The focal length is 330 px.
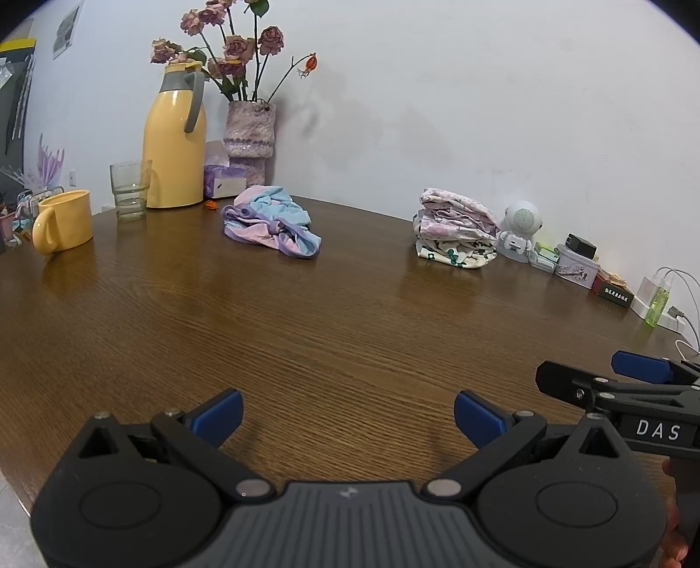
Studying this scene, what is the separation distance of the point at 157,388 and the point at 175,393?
0.014m

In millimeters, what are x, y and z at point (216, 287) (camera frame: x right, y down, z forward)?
(-139, -31, 317)

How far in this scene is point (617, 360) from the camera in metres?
0.192

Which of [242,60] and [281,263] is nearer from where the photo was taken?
[281,263]

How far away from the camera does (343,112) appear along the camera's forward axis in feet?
2.227

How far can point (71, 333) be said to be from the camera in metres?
0.208

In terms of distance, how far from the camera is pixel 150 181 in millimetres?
513

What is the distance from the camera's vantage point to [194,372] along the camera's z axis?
0.688 ft

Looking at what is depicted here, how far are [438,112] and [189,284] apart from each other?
2.099 ft

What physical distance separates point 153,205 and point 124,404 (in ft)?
1.736

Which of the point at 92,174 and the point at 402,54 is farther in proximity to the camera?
the point at 92,174

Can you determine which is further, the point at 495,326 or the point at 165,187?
the point at 165,187

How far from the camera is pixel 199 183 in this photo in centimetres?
59.4

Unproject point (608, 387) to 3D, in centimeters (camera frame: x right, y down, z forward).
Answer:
(11.9, 3.3, 11.2)

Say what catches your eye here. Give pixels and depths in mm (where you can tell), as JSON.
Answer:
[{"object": "yellow thermos jug", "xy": [175, 140], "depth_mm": 490}, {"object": "yellow mug", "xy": [64, 221]}, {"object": "brown wooden table", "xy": [306, 332], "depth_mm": 275}, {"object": "charger", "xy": [646, 288]}, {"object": "glass", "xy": [129, 190]}]

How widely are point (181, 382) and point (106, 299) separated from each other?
0.159m

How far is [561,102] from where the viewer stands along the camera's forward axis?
49.2 centimetres

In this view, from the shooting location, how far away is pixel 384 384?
0.234 metres
